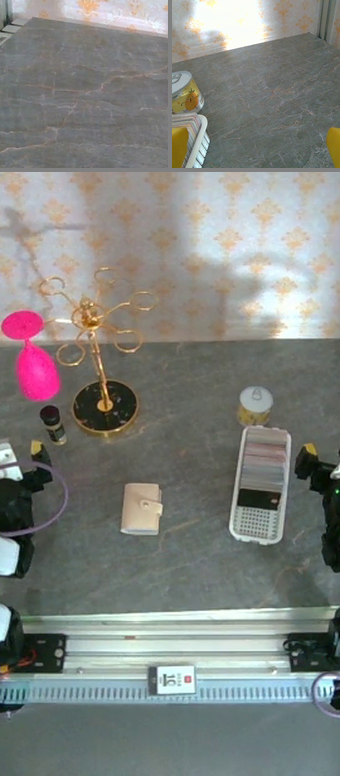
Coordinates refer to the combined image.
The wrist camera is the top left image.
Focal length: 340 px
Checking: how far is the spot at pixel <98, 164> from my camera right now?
0.267 m, roughly.
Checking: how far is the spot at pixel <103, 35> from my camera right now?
0.475 m, roughly.
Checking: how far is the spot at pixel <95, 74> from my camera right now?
0.386 m, roughly.
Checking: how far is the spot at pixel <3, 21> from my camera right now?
0.546 m, roughly.
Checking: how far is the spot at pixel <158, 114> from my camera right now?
0.327 m, roughly.
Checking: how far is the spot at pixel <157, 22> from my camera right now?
0.493 m, roughly.
